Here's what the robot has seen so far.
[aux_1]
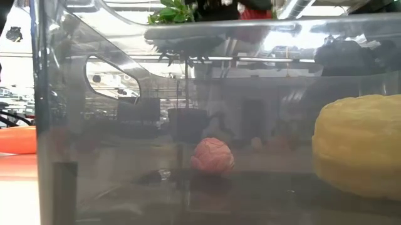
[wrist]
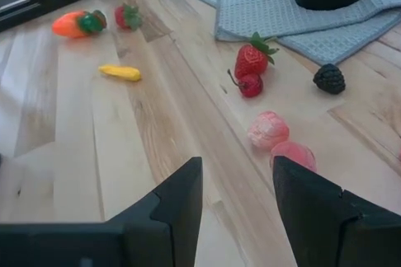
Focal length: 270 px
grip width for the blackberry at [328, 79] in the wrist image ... 1 inch
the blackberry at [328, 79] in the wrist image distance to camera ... 9 inches
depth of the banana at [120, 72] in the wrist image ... 13 inches
